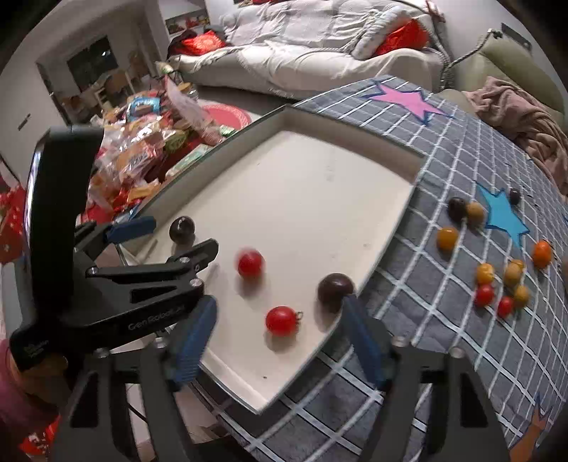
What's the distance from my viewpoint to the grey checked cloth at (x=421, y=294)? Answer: Around 6.1in.
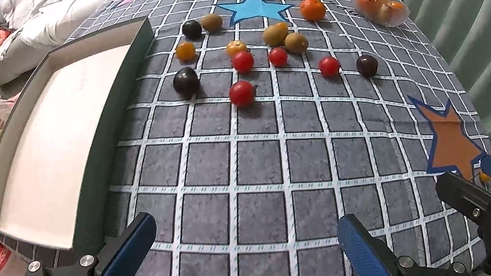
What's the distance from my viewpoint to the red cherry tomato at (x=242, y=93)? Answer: Around 7.0in.
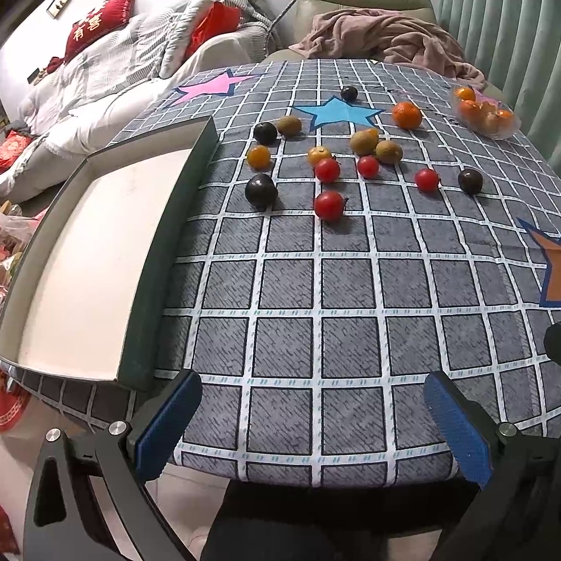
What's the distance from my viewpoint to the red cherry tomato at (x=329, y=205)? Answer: Around 7.2in.
